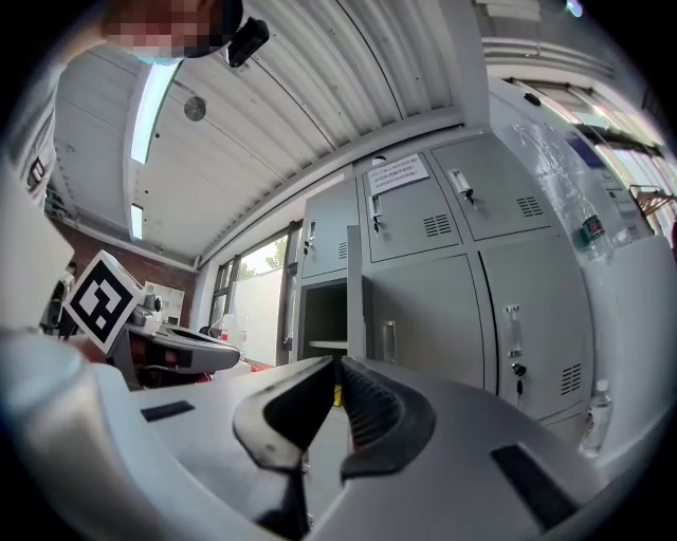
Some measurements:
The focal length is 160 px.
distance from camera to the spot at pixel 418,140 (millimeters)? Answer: Around 1058 mm
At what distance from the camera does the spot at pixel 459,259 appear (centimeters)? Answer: Around 34.0 cm
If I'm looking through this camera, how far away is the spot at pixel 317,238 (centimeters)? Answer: Around 63.9 cm
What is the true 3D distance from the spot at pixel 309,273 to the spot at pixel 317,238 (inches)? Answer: Around 5.9 in
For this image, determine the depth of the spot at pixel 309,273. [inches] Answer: Around 23.8 in
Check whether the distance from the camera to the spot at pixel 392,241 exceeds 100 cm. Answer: No
